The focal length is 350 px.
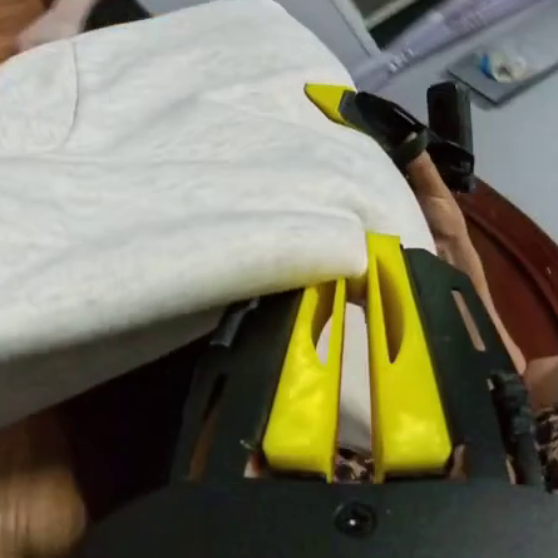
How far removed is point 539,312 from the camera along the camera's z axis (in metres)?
0.830

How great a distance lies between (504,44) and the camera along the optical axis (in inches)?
58.77

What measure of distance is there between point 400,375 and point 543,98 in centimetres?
185.1

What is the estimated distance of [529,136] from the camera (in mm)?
1175

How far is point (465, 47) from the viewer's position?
165.8 centimetres

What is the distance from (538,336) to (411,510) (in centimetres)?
101.3

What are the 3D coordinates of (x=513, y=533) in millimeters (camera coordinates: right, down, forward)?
(34, 42, 40)

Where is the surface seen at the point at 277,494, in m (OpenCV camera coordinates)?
(-0.002, 0.036, 0.054)

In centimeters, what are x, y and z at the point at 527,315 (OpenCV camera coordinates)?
(69.4, 11.9, 83.4)

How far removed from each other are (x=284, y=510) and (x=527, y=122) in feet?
5.741

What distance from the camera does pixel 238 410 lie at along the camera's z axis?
7.3cm

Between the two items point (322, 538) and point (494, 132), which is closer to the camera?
point (322, 538)

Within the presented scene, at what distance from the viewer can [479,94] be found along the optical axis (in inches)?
58.00

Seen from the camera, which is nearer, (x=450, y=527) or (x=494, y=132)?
(x=450, y=527)

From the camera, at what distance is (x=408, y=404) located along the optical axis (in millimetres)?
68

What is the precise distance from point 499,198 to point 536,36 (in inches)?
53.50

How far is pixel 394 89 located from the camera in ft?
6.123

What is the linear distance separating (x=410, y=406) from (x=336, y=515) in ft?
0.092

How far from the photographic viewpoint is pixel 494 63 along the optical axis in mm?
1467

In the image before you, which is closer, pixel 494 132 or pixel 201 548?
pixel 201 548

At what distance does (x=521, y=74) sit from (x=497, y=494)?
6.697 feet
